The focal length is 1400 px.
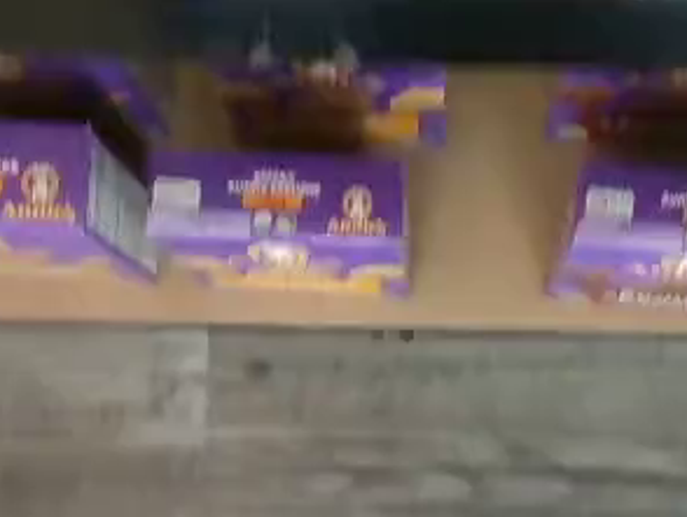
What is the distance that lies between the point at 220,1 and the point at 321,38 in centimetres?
2.8

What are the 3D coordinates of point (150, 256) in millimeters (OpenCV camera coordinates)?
(-126, -1, 938)

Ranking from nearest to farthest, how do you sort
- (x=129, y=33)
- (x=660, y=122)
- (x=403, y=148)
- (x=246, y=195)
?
(x=129, y=33) < (x=246, y=195) < (x=660, y=122) < (x=403, y=148)

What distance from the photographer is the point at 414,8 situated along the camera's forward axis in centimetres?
33.0

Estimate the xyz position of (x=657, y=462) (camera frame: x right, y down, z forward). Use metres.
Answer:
(0.224, 0.144, 0.985)

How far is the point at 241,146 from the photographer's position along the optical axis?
96.6 cm

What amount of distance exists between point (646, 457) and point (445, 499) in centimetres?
14.7

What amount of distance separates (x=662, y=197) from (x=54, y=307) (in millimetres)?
432

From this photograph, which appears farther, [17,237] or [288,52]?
[17,237]

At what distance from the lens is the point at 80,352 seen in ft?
3.38

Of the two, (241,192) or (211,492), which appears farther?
(211,492)

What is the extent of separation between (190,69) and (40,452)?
0.29 m

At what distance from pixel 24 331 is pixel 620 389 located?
432 millimetres

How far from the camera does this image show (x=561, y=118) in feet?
2.94

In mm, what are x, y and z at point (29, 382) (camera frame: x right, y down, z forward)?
(-226, 90, 1028)

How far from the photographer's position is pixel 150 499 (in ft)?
3.31

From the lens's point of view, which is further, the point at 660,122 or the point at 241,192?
the point at 660,122

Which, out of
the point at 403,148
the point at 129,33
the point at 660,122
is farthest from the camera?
the point at 403,148

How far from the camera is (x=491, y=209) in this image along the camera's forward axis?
952mm

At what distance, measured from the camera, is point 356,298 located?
3.108ft

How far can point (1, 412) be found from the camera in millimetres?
1026

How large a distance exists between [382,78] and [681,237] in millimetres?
199

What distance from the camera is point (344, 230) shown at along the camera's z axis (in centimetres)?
75.7
